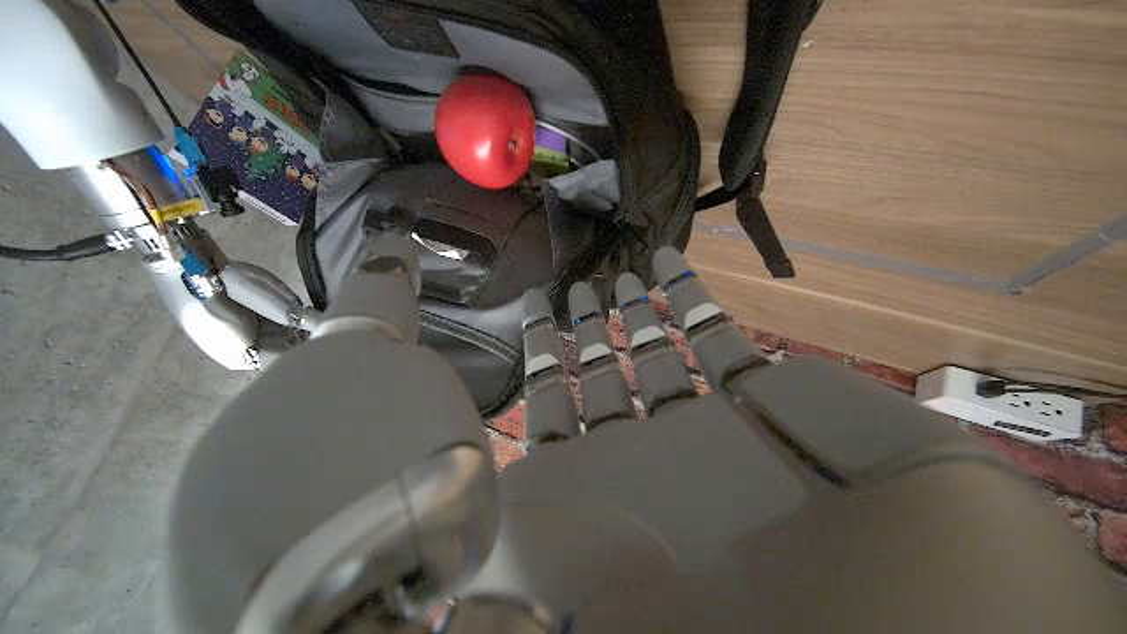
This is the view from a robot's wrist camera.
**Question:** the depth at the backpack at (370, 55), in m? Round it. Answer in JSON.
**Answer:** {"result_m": 0.32}

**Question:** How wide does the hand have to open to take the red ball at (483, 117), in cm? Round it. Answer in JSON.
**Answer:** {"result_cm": 8}

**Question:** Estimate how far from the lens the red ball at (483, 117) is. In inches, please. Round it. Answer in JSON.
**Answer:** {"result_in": 11}

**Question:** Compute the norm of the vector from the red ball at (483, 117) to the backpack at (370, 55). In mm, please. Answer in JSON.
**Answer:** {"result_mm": 117}

